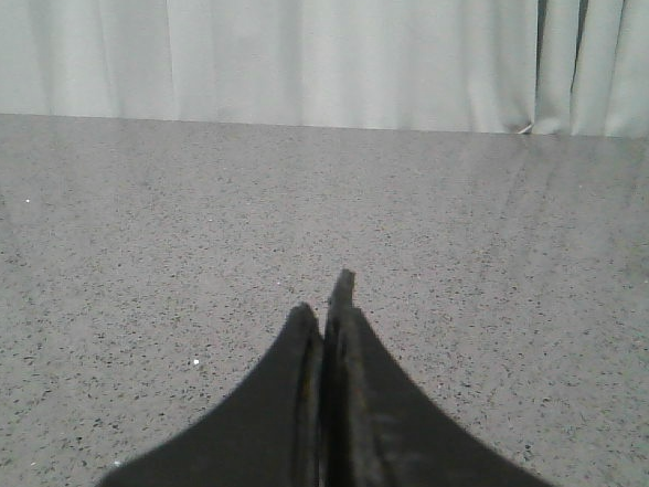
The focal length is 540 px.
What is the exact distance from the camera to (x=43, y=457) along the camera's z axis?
0.944ft

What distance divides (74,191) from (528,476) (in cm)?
59.1

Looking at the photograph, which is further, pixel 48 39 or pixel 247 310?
pixel 48 39

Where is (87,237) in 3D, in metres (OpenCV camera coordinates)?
(-0.211, -0.005, 0.489)

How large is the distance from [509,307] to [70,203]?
42.9 cm

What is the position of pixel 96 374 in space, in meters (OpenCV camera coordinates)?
(-0.140, 0.081, 0.341)

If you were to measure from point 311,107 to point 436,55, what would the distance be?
19.2 centimetres

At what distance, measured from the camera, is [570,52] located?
744 millimetres

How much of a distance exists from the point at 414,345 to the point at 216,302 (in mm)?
149

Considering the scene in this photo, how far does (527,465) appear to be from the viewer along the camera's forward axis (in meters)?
0.292

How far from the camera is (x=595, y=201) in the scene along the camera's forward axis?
1.947 ft

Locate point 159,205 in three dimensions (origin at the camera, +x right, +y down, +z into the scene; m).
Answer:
(-0.167, -0.038, 0.552)

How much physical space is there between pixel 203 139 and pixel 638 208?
534 millimetres

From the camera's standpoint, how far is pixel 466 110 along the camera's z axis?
0.792 metres

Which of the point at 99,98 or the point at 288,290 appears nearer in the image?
the point at 288,290

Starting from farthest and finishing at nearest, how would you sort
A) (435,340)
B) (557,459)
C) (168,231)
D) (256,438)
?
(168,231) > (435,340) > (557,459) > (256,438)

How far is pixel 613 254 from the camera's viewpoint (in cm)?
49.1

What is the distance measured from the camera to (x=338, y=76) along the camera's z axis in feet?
2.535

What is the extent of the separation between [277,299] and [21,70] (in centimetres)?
60.5

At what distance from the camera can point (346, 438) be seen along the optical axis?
0.081 meters

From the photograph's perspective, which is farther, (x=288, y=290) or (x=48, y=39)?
(x=48, y=39)

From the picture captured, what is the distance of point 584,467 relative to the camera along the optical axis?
292 mm

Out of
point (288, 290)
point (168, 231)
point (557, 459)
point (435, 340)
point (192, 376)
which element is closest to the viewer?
point (557, 459)
